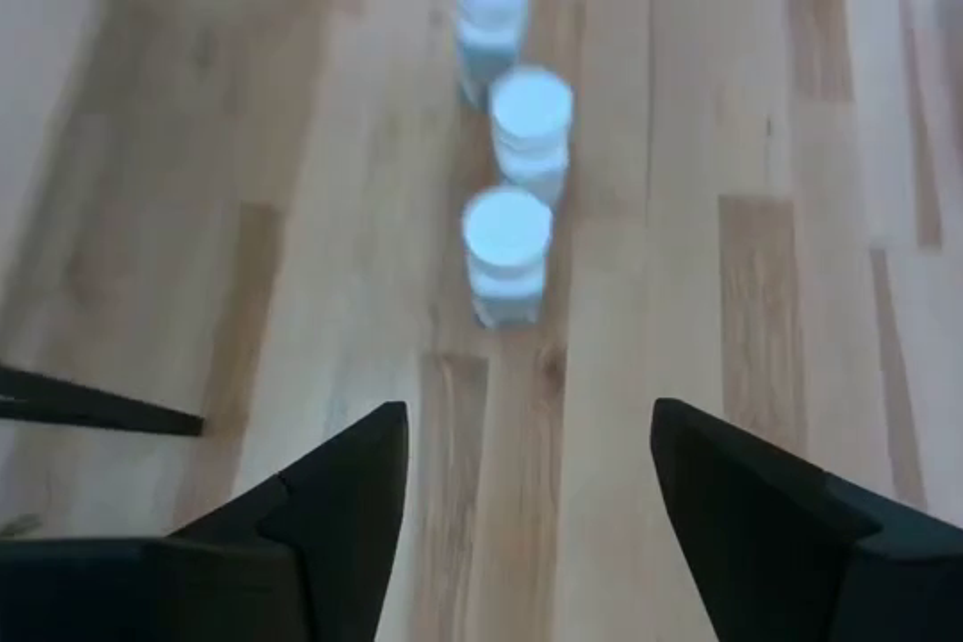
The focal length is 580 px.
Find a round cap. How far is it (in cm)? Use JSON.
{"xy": [509, 220], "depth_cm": 25.8}
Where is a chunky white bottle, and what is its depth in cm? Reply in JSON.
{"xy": [532, 97], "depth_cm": 27.8}
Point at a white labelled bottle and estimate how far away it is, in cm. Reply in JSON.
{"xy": [500, 43], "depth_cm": 31.7}
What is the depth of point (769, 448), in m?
0.082
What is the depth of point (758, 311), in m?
0.330
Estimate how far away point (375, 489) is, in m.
0.083
